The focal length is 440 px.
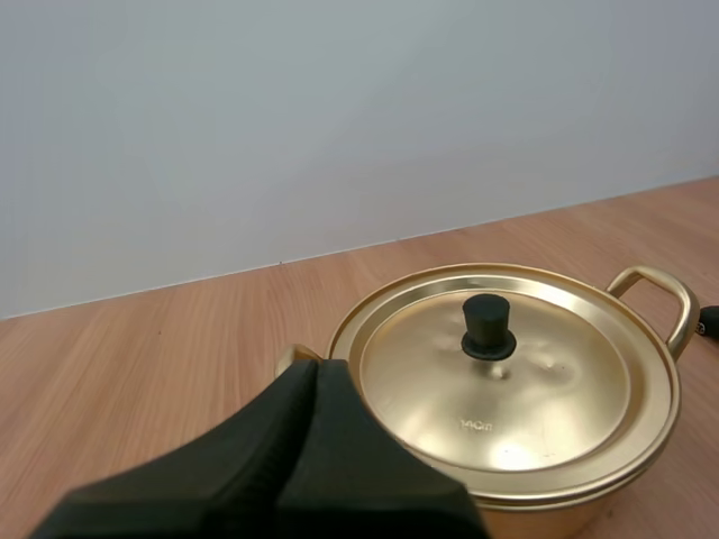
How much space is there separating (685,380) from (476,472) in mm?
201

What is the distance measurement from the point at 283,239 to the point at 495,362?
1.064ft

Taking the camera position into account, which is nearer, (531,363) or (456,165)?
(531,363)

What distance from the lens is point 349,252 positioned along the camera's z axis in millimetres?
504

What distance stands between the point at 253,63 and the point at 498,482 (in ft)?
1.24

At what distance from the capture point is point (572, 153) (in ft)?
1.64

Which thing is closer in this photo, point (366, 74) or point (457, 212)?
point (366, 74)

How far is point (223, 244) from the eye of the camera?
473 mm

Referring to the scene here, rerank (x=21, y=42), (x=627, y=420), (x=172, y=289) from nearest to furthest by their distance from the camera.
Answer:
(x=627, y=420), (x=21, y=42), (x=172, y=289)

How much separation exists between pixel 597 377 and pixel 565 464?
0.176 ft

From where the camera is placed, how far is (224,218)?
459 mm

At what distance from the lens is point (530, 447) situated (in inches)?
6.92

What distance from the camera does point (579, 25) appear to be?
0.43 metres

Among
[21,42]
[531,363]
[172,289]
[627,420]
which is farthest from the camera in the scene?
[172,289]

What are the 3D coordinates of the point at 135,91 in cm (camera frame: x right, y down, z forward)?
(-20.4, -15.6, 38.1)

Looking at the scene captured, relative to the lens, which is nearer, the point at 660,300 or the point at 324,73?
the point at 660,300

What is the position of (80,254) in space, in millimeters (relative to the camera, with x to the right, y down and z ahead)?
(-296, -15, 447)

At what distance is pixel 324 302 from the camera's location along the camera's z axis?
1.377 ft

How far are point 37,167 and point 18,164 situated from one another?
15mm

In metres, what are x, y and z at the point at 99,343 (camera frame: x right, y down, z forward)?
(-0.251, 0.070, 0.406)

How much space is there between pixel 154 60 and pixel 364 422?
400 mm

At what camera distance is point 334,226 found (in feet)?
1.60

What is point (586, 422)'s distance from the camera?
185 mm
